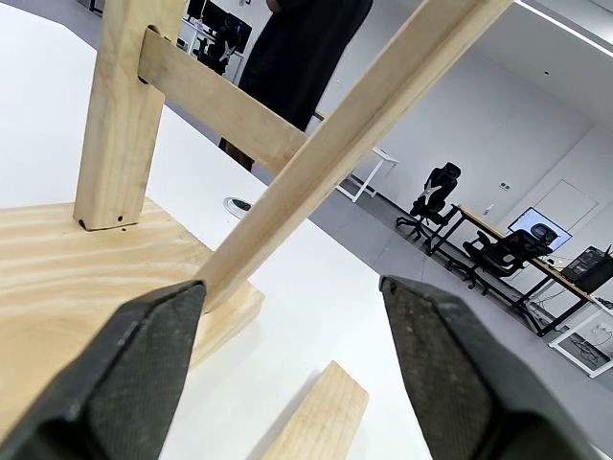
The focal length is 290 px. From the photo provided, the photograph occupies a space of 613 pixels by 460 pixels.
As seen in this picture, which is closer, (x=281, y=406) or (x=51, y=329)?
(x=51, y=329)

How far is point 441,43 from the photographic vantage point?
0.103m

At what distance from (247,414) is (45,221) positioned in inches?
6.96

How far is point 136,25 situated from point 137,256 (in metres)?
0.132

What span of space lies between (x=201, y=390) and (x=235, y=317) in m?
0.048

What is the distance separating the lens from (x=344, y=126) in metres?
0.121

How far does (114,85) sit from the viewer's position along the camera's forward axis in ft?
0.513

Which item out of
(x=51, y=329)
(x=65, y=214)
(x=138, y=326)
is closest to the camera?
(x=138, y=326)

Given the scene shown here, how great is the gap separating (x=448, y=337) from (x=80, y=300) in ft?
0.581

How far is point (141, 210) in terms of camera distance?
0.706 ft

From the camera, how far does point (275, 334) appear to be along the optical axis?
248mm

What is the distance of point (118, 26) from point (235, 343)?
202 mm

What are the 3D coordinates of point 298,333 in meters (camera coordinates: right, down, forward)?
(-0.004, 0.074, 0.263)

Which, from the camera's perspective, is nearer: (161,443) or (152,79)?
(161,443)

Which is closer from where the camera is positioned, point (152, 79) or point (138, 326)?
point (138, 326)

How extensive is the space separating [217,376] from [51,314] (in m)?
0.099

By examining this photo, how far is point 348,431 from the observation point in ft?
0.599

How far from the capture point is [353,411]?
19.7 cm

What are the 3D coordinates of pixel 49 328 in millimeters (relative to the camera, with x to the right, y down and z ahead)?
(-121, 36, 138)

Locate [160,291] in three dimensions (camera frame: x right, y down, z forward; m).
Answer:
(-0.040, 0.011, 0.081)

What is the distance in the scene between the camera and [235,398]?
189 mm

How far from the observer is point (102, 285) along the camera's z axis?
170 mm

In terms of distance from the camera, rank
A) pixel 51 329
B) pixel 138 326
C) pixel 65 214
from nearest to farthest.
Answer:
1. pixel 138 326
2. pixel 51 329
3. pixel 65 214
